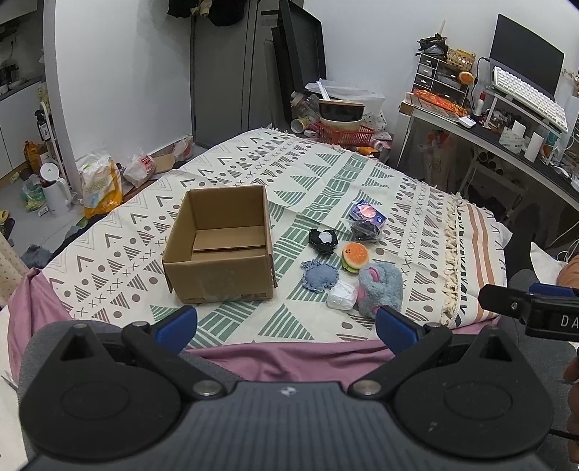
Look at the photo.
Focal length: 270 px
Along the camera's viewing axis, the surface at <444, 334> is 79mm out.
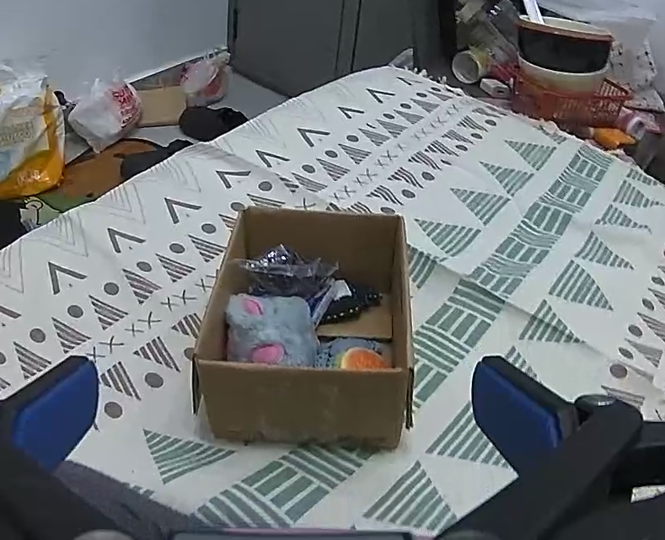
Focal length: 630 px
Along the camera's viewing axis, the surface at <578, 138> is 875mm out.
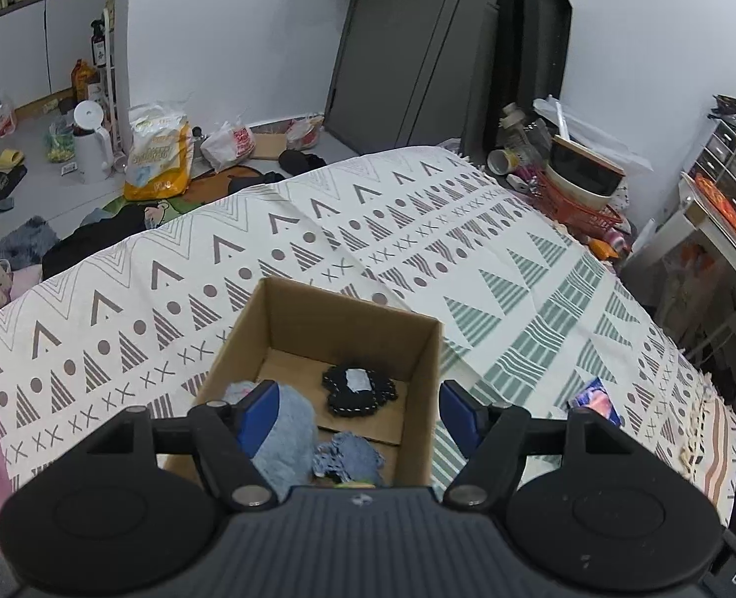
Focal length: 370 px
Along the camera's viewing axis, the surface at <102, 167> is 998mm out.
